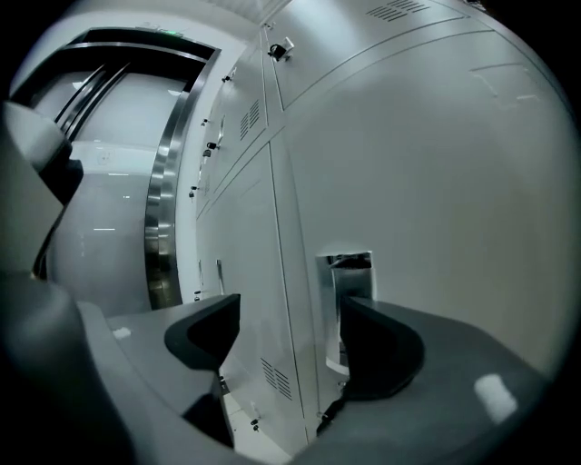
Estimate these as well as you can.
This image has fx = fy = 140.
Which one is closer up, the spot at (365, 225) or the spot at (276, 289)?
the spot at (365, 225)

Do you think the spot at (287, 307) or the spot at (394, 257) is closer to the camera?
the spot at (394, 257)

Which lies at the greater depth: the spot at (350, 211) or the spot at (229, 158)?
the spot at (229, 158)

From the camera, how far is the spot at (246, 120)? (Unit: m) A rough figure will do.
0.21m

